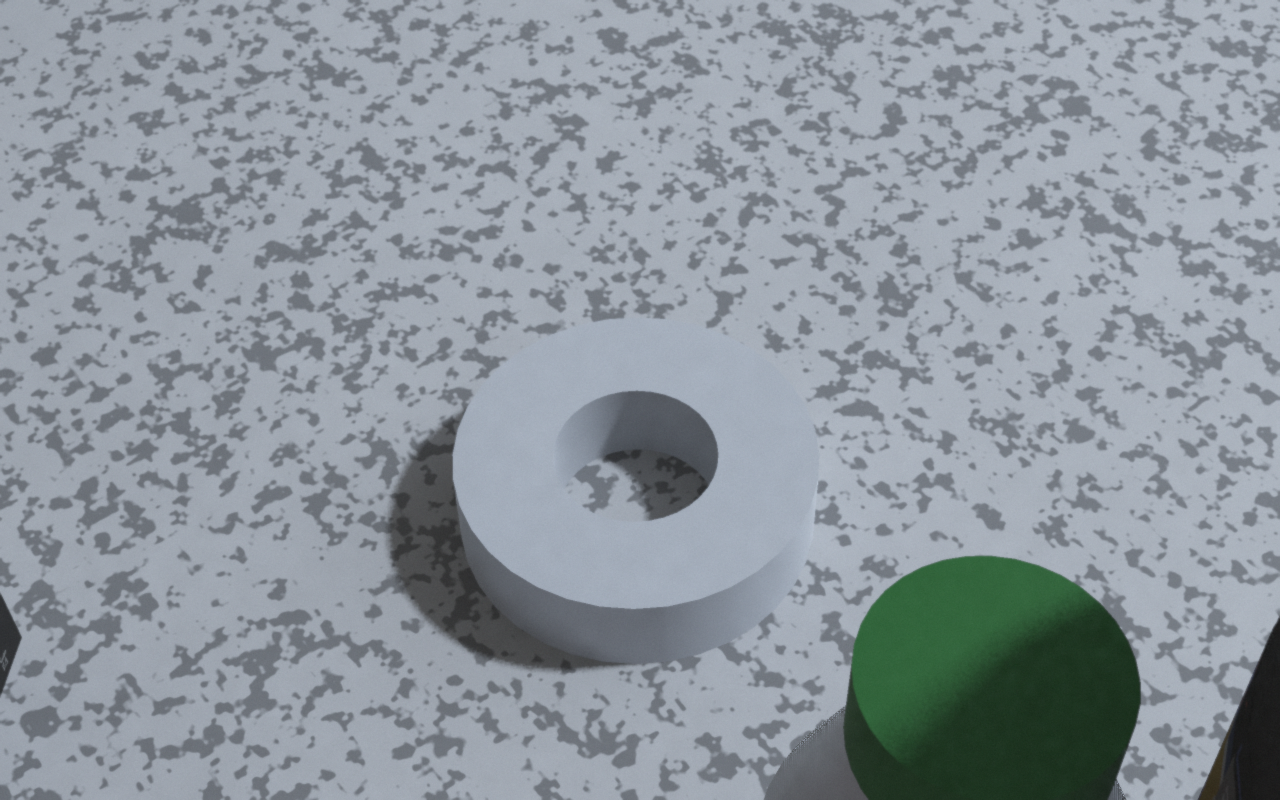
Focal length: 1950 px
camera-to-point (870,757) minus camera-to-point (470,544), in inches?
-6.7in
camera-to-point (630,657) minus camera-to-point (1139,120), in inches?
-3.7in
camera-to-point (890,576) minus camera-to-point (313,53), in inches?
-4.0in
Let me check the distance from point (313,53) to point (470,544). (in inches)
6.4in
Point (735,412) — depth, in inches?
15.1in
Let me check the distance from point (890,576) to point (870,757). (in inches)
7.1in
